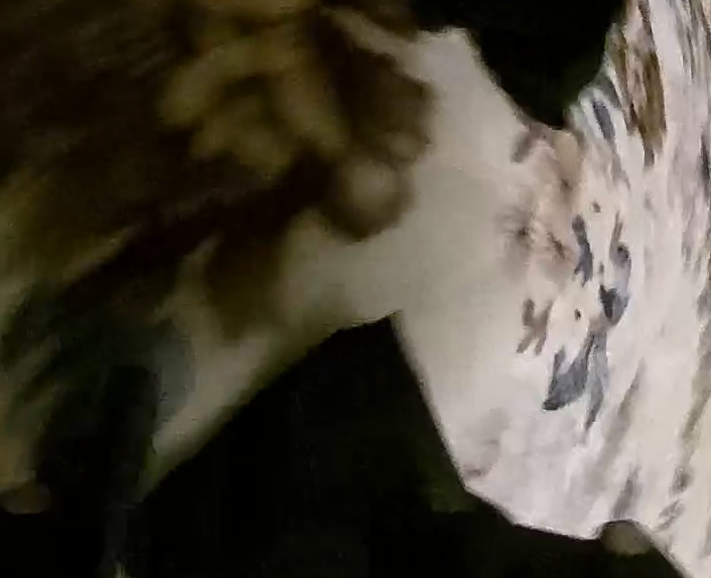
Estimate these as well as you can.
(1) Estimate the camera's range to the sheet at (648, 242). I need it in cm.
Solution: I'd estimate 33.4 centimeters.
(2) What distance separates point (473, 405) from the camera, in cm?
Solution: Somewhere near 20.3 centimeters.
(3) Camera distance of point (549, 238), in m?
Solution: About 0.232 meters.
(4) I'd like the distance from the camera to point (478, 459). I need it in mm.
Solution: 205 millimeters, roughly.
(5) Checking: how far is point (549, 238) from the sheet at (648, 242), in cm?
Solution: It comes to 14.2 centimeters.
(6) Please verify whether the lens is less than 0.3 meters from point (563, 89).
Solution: yes
